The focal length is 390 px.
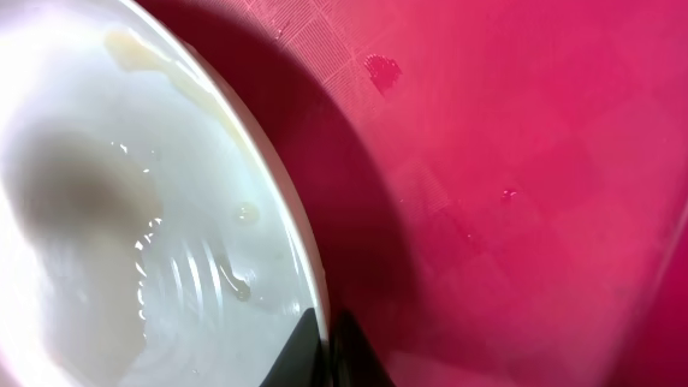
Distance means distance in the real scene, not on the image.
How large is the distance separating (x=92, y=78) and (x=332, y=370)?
9.6cm

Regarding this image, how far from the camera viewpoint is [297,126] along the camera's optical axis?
3.59 inches

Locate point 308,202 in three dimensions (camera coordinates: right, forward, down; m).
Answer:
(-0.009, 0.095, 0.002)

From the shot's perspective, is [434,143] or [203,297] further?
[203,297]

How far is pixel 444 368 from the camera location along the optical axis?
9.5 centimetres

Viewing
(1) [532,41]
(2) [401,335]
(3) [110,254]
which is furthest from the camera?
(3) [110,254]

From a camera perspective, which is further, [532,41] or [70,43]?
[70,43]

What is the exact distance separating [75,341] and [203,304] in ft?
0.21

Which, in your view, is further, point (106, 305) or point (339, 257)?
point (106, 305)

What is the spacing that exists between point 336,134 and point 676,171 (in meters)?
0.06

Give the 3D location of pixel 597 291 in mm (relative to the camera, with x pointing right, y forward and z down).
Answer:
(50, 78, 19)

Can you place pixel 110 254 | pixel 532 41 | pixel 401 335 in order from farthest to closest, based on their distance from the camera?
1. pixel 110 254
2. pixel 401 335
3. pixel 532 41

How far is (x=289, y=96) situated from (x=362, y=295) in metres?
0.05

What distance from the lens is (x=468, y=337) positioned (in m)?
0.09

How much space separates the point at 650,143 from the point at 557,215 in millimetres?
19

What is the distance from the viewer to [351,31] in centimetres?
8.1

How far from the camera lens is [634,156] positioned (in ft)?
0.23

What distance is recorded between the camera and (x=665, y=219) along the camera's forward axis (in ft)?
0.23

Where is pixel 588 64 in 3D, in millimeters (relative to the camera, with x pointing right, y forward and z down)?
(43, 69, -23)

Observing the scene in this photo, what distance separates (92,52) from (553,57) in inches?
4.28

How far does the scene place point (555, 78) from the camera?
71 millimetres

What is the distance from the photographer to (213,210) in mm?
101

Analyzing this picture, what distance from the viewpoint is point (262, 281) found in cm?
10.1
